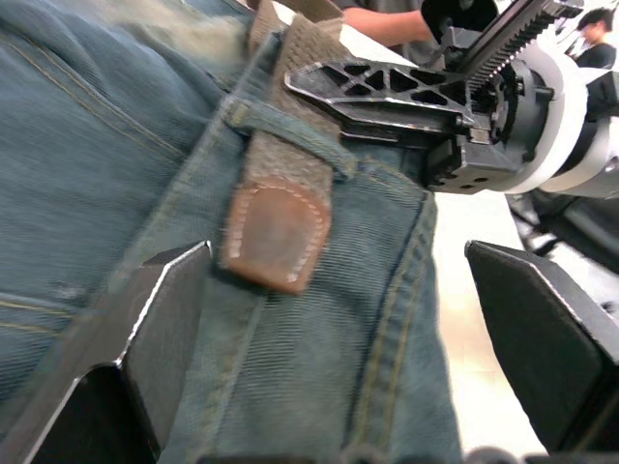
Kindly provide the distance between the spot at 127,116 and the spot at 38,47. I need it in centimetres.
I'd say 4.4 cm.
From the camera, how far is the spot at 537,300 (centimetres)?
Estimated at 7.3 cm.
Camera-to-spot at 127,116 range (centimetres)?
The camera is 16.0 cm from the spot at 127,116.
Which is at less depth: the spot at 439,418 or the spot at 604,148?
The spot at 439,418 is in front.
Camera distance of the spot at 350,295 (centimetres)?
Somewhere near 13.1 cm.
please estimate depth for the spot at 38,47
I need it in centimetres.
Roughly 15.6 cm.
how far the spot at 439,418 from the spot at 537,300
I need it in centimetres.
I get 7.0 cm.
Say the depth of the spot at 124,390. I need it in centimetres.
The depth is 5.9 cm.
